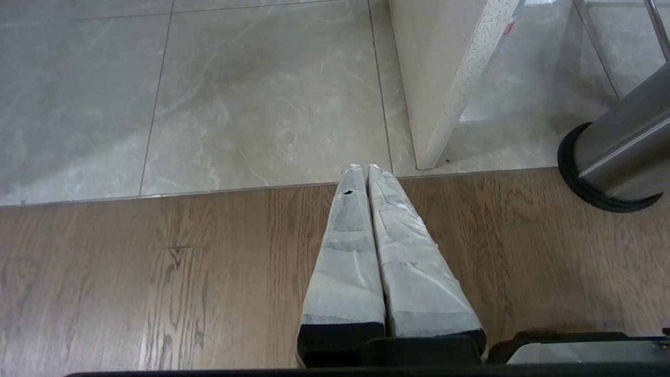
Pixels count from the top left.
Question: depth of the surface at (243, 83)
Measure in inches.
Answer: 36.4 inches.

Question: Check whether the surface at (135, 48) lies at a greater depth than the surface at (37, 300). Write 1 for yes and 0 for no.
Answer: 1

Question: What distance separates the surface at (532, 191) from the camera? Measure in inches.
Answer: 30.7 inches.

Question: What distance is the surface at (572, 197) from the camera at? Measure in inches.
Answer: 30.4 inches.

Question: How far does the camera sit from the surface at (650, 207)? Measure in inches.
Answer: 29.8 inches.

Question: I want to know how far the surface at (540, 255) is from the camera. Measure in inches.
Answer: 28.6 inches.

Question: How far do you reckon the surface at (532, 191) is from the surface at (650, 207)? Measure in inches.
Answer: 10.1 inches.

